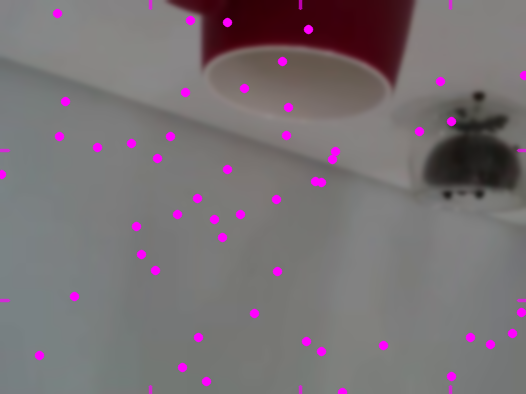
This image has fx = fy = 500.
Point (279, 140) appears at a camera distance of 0.561m.
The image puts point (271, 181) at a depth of 0.592m.
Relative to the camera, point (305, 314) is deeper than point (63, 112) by 0.115m.
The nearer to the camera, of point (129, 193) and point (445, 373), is point (129, 193).
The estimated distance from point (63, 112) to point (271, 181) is 0.240m.
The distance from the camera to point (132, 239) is 0.494m.
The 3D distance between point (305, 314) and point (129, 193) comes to 0.251m.
